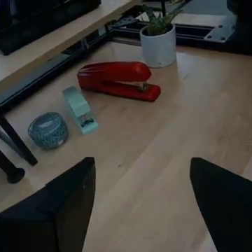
| left-right and up-down from the gripper's centerline to the white pot at 157,43 | 6.1 cm to the right, 6.1 cm up |
| the white pot at 157,43 distance along gripper axis | 39.5 cm |
